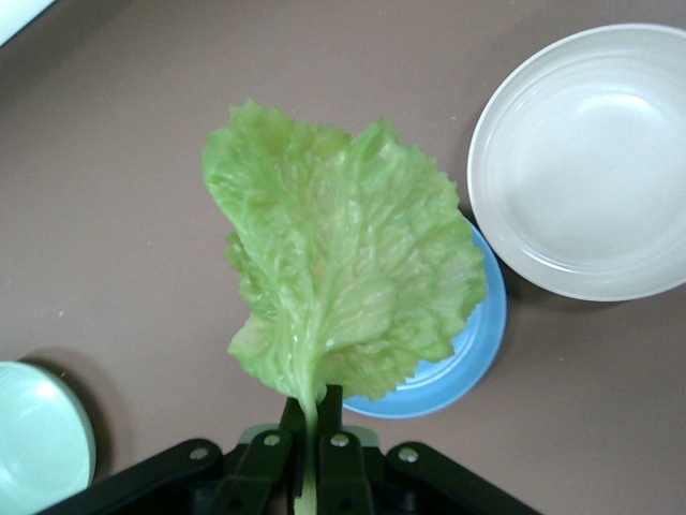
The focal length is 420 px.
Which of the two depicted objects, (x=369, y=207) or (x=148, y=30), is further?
(x=148, y=30)

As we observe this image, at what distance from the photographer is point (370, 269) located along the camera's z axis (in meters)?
0.134

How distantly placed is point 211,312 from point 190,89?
0.227 metres

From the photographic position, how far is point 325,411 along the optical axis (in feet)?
0.449

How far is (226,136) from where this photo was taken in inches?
5.22

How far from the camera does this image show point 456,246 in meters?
0.143

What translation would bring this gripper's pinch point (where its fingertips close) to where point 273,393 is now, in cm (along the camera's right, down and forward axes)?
(-6.2, 7.6, 25.6)

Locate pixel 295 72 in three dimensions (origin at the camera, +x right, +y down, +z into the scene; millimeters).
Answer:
(-47, -174, 385)

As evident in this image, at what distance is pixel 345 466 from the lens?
10.4 centimetres

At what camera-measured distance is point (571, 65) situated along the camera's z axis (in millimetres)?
315

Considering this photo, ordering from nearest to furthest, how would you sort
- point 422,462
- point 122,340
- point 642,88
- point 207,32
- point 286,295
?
1. point 422,462
2. point 286,295
3. point 642,88
4. point 207,32
5. point 122,340

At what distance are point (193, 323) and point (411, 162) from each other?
1.191 feet

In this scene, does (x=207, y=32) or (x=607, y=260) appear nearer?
(x=607, y=260)

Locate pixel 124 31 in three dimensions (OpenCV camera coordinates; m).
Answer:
(-0.230, -0.237, 0.427)

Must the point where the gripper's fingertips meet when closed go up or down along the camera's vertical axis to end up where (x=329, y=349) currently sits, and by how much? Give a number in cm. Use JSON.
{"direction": "up", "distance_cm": 3.1}

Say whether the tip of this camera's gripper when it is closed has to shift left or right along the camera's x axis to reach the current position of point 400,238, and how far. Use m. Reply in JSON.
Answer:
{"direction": "right", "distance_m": 0.029}

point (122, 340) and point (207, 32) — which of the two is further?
point (122, 340)

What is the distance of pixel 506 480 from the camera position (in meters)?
0.369

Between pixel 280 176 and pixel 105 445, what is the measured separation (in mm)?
498

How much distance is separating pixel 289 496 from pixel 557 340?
30.2cm

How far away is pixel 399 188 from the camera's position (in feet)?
0.449

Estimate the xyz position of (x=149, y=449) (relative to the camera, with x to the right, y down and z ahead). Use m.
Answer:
(-0.222, 0.214, 0.464)

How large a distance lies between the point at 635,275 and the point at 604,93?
142 mm

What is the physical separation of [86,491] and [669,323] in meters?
0.392

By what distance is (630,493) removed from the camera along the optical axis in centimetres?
34.4

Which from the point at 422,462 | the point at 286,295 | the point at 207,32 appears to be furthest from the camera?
the point at 207,32

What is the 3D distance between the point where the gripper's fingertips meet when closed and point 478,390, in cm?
24.8
